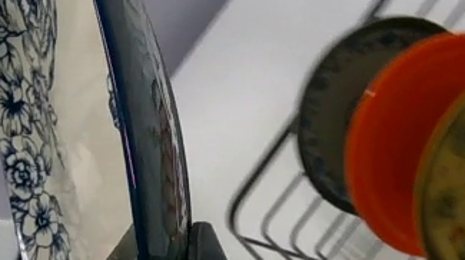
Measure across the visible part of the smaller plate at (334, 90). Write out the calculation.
Actual size ≈ 13.1 cm
Edge pixels: (312, 185), (396, 17)
Size in the image = sqrt((396 - 312)^2 + (185 - 17)^2) = 188 px
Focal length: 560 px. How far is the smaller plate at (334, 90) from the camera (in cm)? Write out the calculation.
Distance = focal length * actual size / size in the image = 560 * 13.1 / 188 = 39.0 cm
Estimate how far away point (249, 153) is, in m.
0.630
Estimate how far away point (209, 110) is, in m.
0.725
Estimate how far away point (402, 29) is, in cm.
39.5
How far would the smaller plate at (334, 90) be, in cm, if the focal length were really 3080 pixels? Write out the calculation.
Distance = focal length * actual size / size in the image = 3080 * 13.1 / 188 = 214.6 cm
